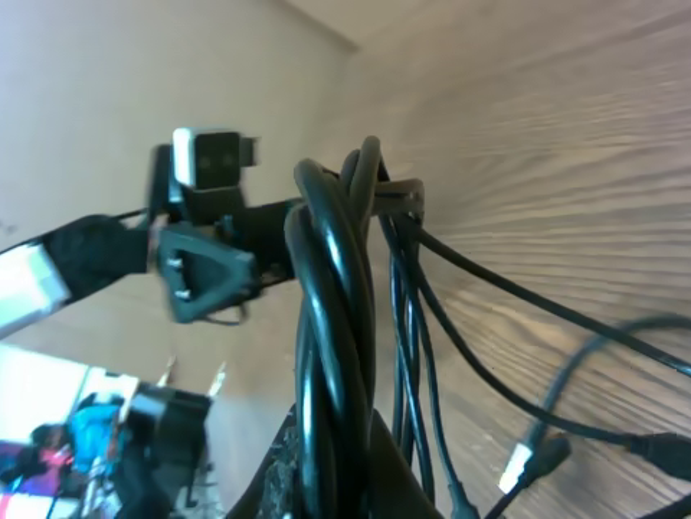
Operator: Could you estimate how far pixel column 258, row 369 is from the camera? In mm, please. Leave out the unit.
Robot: 783
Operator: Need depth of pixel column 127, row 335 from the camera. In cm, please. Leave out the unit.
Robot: 88.6
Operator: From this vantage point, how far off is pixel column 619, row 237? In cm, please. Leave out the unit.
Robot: 27.0
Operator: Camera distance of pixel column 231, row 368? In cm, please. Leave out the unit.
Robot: 93.9
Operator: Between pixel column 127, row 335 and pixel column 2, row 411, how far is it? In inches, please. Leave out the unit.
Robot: 135.6
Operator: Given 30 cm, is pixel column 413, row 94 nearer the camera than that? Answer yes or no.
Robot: No
